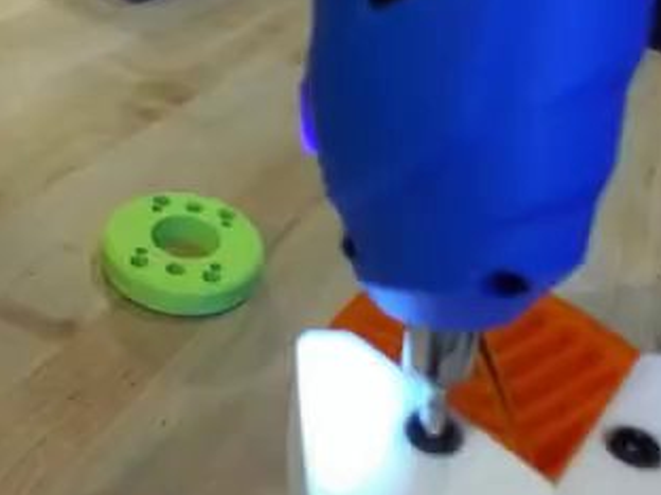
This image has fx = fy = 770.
Say whether the spot at pixel (30,108) sits closer to the lens than the spot at pixel (433,250) does.

No.

Check whether the distance from the camera to the spot at pixel (191,343) is below 700 mm.

Yes.

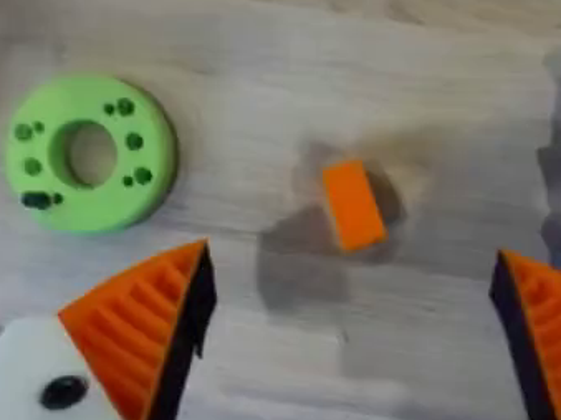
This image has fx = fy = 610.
Check whether the distance from the camera to the flat bright-green disc at (90,154) is below 300 mm.

No.

